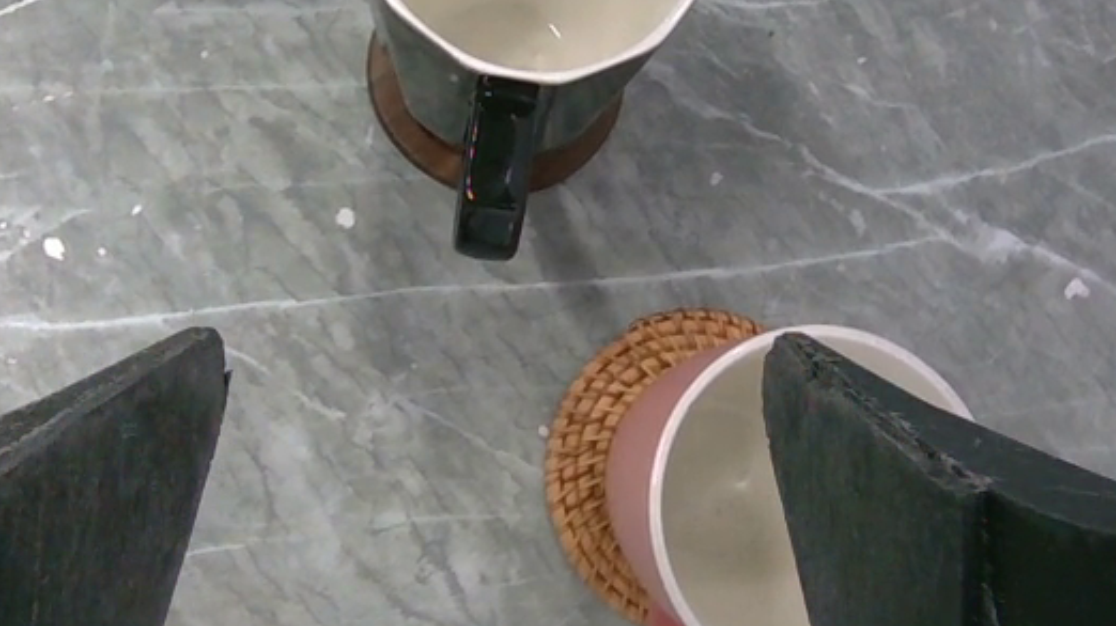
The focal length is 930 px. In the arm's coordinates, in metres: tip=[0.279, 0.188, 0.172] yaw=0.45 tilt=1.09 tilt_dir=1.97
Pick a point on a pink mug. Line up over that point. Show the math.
Pink mug: at (689, 477)
Where the gripper would land: (459, 399)
Gap right in the image ≈ 0.078 m
Gap up in the image ≈ -0.025 m
Image right, in the arm's axes = (cos(yaw), sin(yaw)) = (cos(0.45), sin(0.45)) = (0.900, 0.435)
Image up, in the arm's axes = (-sin(yaw), cos(yaw)) = (-0.435, 0.900)
Move = gap right × image right + gap up × image up = 0.078 × (0.900, 0.435) + (-0.025) × (-0.435, 0.900) = (0.081, 0.011) m
Target = tip + move = (0.279, 0.188) + (0.081, 0.011) = (0.360, 0.199) m
Length of the move = √(0.081² + 0.011²) = 0.082 m
Already lined up (within 0.02 m)? 0.082 ≥ 0.02, so no
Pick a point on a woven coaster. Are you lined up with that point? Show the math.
Woven coaster: at (672, 334)
Where the gripper would land: (459, 399)
Gap right in the image ≈ 0.072 m
Gap up in the image ≈ 0.023 m
Image right, in the arm's axes = (cos(yaw), sin(yaw)) = (cos(0.45), sin(0.45)) = (0.900, 0.435)
Image up, in the arm's axes = (-sin(yaw), cos(yaw)) = (-0.435, 0.900)
Move = gap right × image right + gap up × image up = 0.072 × (0.900, 0.435) + 0.023 × (-0.435, 0.900) = (0.055, 0.052) m
Target = tip + move = (0.279, 0.188) + (0.055, 0.052) = (0.334, 0.240) m
Length of the move = √(0.055² + 0.052²) = 0.076 m
Lined up (within 0.02 m)? 0.076 ≥ 0.02, so no
